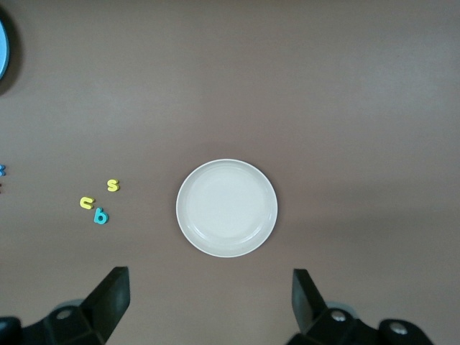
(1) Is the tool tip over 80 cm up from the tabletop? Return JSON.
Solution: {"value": false}
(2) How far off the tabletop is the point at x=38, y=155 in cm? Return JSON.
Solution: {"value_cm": 0.0}
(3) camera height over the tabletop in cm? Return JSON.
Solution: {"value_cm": 55.4}
